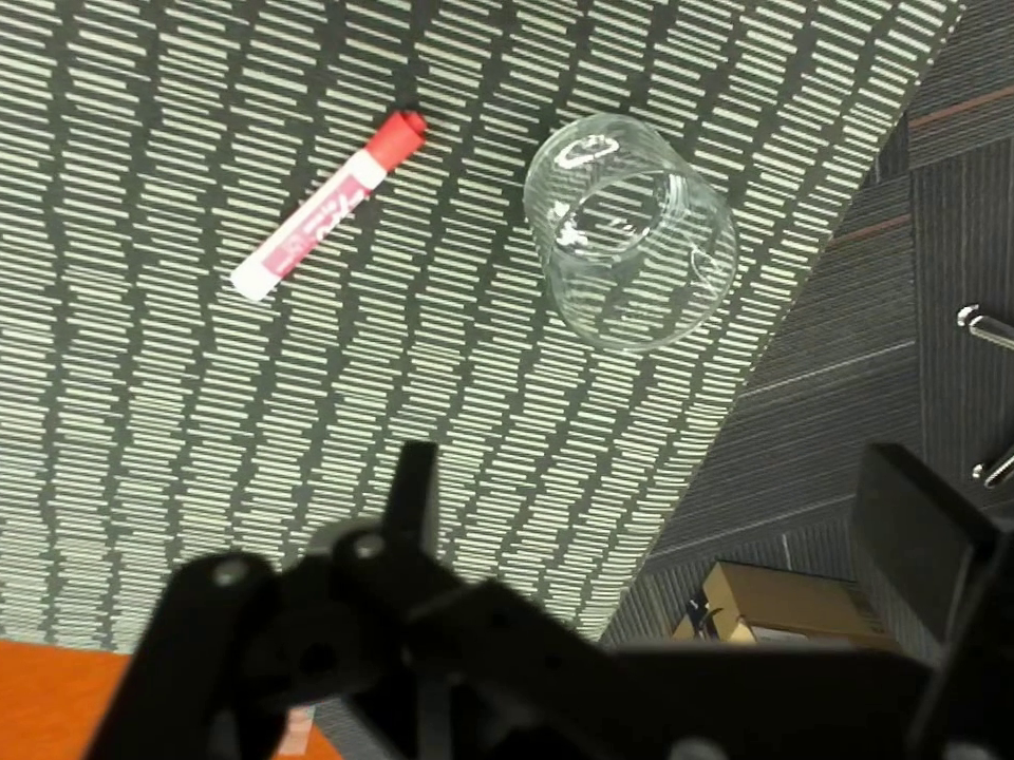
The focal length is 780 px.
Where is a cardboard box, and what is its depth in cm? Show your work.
Pixel: (753, 603)
Edge pixels: (691, 599), (871, 609)
Size in the image = sqrt((871 - 691)^2 + (609 - 599)^2) = 180 px
Physical size ≈ 33.1 cm
Depth = focal length * physical size / size in the image = 780 * 33.1 / 180 = 143.4 cm
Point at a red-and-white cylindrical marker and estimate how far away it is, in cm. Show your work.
Pixel: (396, 140)
Edge pixels: (240, 293), (420, 115)
Size in the image = sqrt((420 - 240)^2 + (293 - 115)^2) = 253 px
Physical size ≈ 12.1 cm
Depth = focal length * physical size / size in the image = 780 * 12.1 / 253 = 37.3 cm
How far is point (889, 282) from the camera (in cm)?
111.4
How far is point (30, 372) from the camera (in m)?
0.40
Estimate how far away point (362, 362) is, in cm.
42.5
